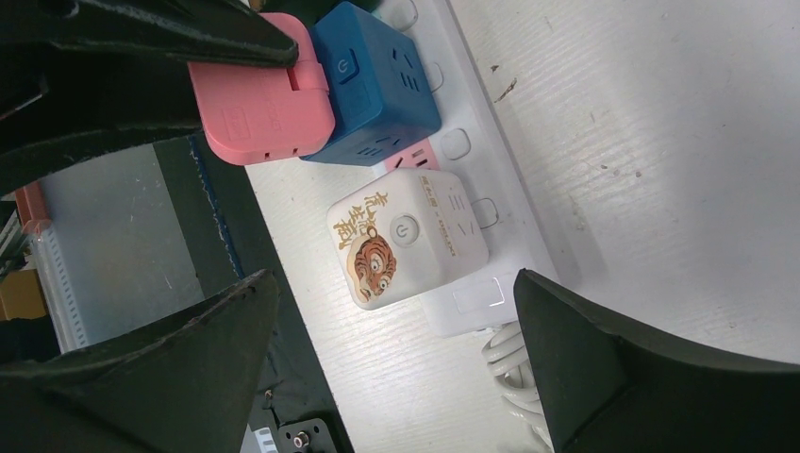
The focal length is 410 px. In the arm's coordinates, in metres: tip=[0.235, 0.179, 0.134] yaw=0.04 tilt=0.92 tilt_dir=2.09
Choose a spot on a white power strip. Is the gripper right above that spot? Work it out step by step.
White power strip: pixel (468, 306)
Spot straight below the gripper: (432, 266)
Gap right in the image ≈ -0.006 m, ignoring height (the point only appears right of the landing spot because of the viewpoint)
Gap up in the image ≈ -0.033 m
Image right, in the arm's axes = (cos(yaw), sin(yaw)) = (cos(0.04), sin(0.04)) = (0.999, 0.040)
Image up, in the arm's axes = (-sin(yaw), cos(yaw)) = (-0.040, 0.999)
Move = gap right × image right + gap up × image up = -0.006 × (0.999, 0.040) + (-0.033) × (-0.040, 0.999) = (-0.005, -0.033) m
New position = tip + move = (0.235, 0.179) + (-0.005, -0.033) = (0.230, 0.146) m
Distance to move = √((-0.005)² + (-0.033)²) = 0.033 m
Lined up (within 0.02 m)? 0.033 ≥ 0.02, so no
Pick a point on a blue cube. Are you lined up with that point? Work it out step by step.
Blue cube: pixel (381, 96)
Spot straight below the gripper: (432, 266)
Gap right in the image ≈ -0.025 m
Gap up in the image ≈ 0.073 m
Image right, in the arm's axes = (cos(yaw), sin(yaw)) = (cos(0.04), sin(0.04)) = (0.999, 0.040)
Image up, in the arm's axes = (-sin(yaw), cos(yaw)) = (-0.040, 0.999)
Move = gap right × image right + gap up × image up = -0.025 × (0.999, 0.040) + 0.073 × (-0.040, 0.999) = (-0.028, 0.072) m
New position = tip + move = (0.235, 0.179) + (-0.028, 0.072) = (0.207, 0.251) m
Distance to move = √((-0.028)² + 0.072²) = 0.077 m
Lined up (within 0.02 m)? 0.077 ≥ 0.02, so no
